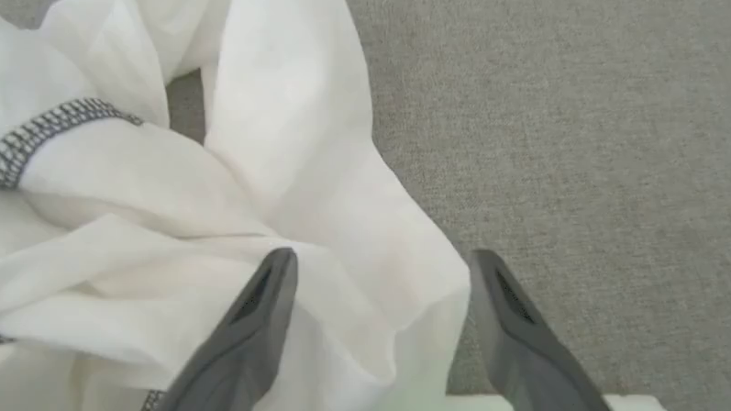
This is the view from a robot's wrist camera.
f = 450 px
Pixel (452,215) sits 0.158 metres from the camera.
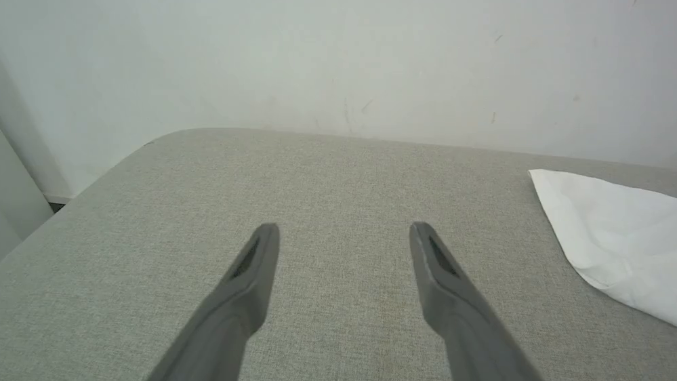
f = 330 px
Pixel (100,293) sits 0.266 metres from the camera.
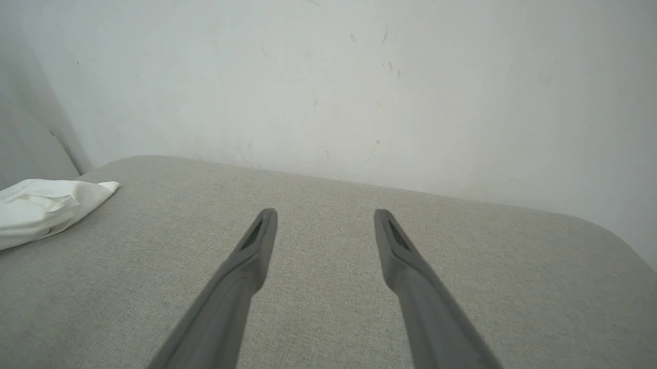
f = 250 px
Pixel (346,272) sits 0.300 metres from the camera.
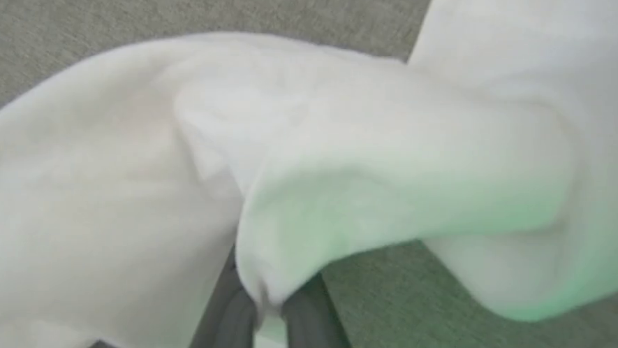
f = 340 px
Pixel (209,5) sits 0.093 metres from the camera.
